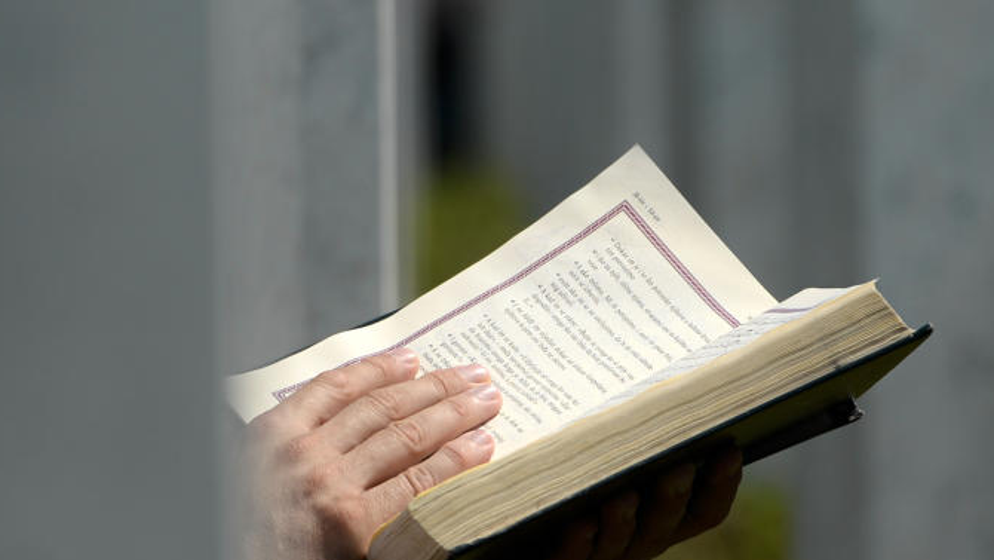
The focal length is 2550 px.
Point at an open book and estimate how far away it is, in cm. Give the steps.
Position in the image: (601, 367)
Edge pixels: (245, 415), (868, 284)
Size in pixels = √((868 − 245)² + (415 − 284)²) = 637 px
Real size ≈ 24.0 cm
Depth = focal length × real size ÷ size in pixels = 2550 × 24.0 ÷ 637 = 96.1 cm
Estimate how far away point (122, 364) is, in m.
0.64
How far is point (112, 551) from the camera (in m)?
0.63
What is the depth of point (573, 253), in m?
1.00
